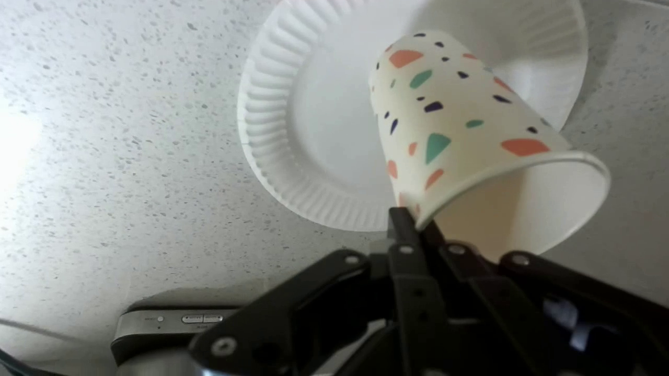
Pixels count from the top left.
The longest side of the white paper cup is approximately thirteen centimetres.
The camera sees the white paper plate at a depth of twenty-five centimetres.
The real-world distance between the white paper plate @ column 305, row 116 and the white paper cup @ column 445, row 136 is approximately twelve centimetres.
